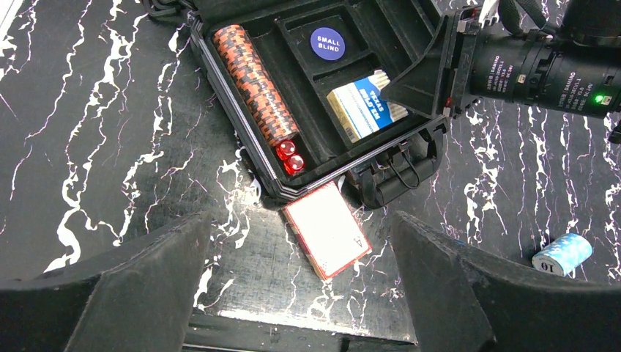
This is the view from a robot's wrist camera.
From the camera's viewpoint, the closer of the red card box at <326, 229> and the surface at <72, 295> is the surface at <72, 295>.
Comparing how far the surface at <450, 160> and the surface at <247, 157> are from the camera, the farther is the surface at <450, 160>.
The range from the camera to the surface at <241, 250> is 338 mm.
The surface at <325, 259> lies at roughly 341 mm from the camera.
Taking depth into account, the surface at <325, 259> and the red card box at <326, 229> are 33 mm apart.
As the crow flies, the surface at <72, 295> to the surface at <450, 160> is 459 mm.
